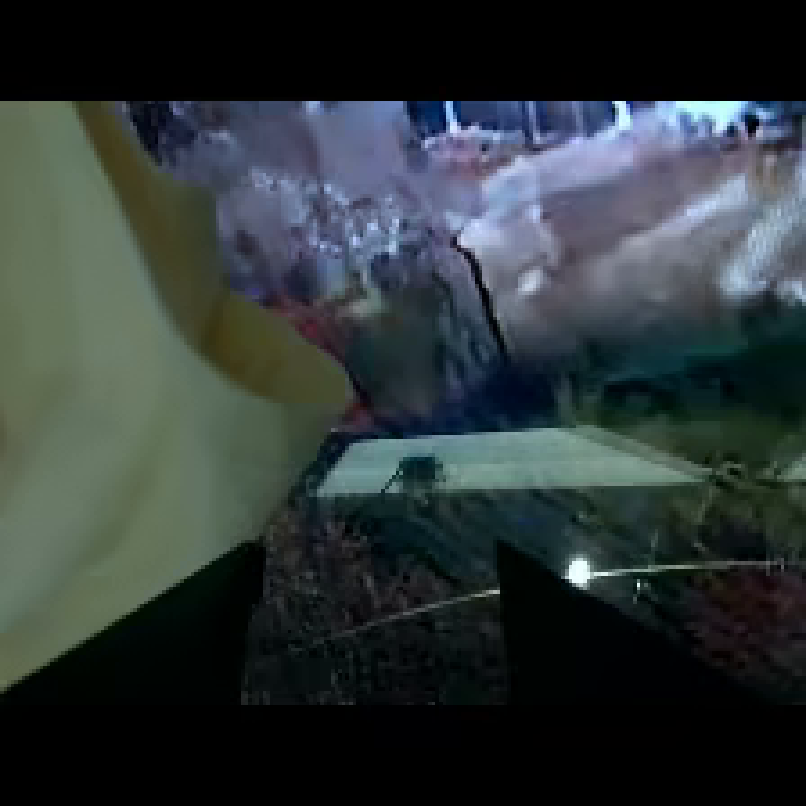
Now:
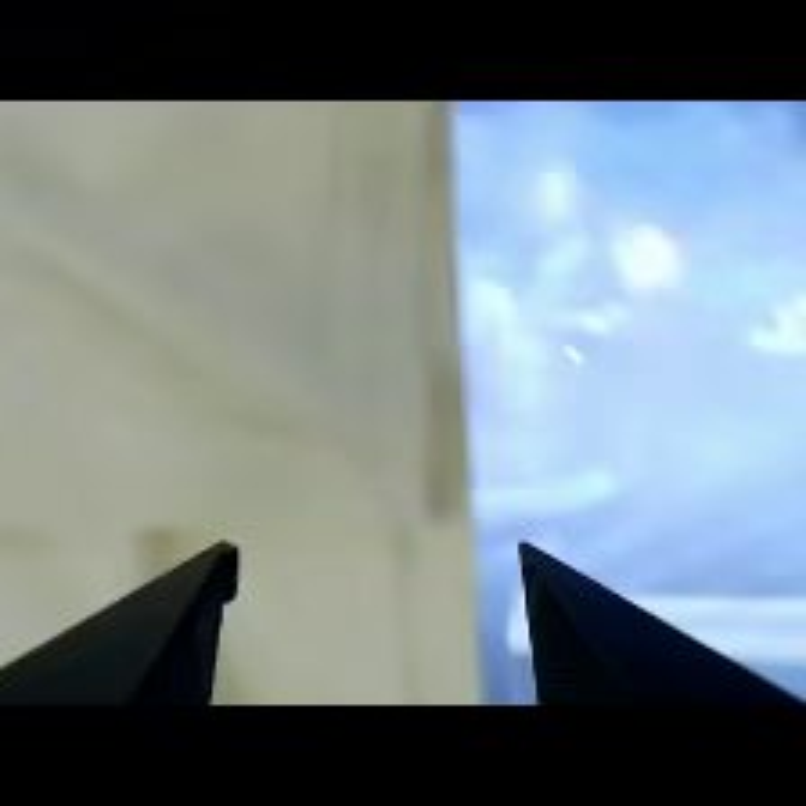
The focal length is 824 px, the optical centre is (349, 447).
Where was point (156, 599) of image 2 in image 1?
on the gripper
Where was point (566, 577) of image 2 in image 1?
on the gripper
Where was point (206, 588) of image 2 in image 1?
on the gripper
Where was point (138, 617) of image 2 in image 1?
on the gripper
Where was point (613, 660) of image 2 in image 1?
on the gripper
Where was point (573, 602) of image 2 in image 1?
on the gripper
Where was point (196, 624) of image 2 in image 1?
on the gripper
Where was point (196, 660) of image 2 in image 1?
on the gripper
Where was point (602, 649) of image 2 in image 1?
on the gripper
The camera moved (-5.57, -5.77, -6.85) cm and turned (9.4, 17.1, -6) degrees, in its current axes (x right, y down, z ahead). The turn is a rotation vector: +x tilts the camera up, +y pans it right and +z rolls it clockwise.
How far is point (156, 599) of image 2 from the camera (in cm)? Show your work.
Same point in image 1: it moves with the camera, so can't triangulate
Estimated depth ≈ 13.5 cm
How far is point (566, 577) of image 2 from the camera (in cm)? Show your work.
Same point in image 1: it moves with the camera, so can't triangulate
Estimated depth ≈ 14.7 cm
